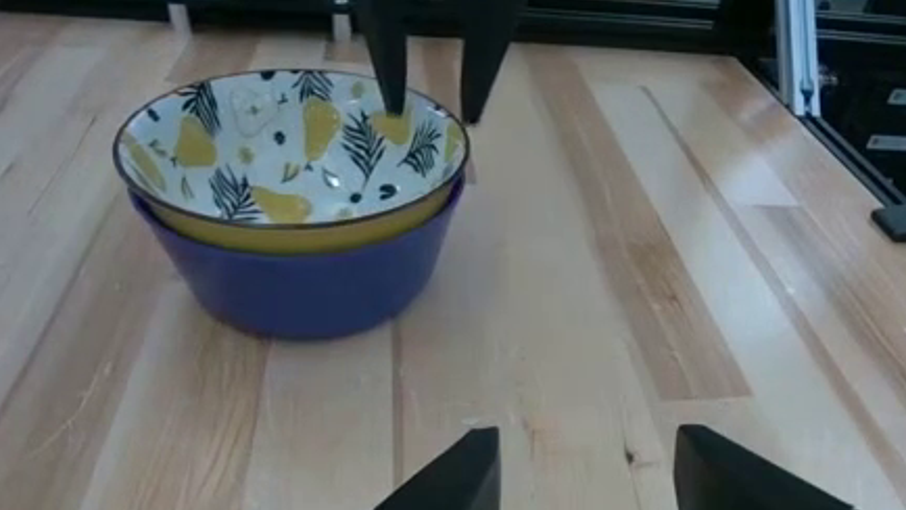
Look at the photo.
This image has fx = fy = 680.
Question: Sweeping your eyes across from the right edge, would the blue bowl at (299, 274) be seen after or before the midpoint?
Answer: after

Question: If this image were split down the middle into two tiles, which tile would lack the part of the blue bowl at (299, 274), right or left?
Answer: right

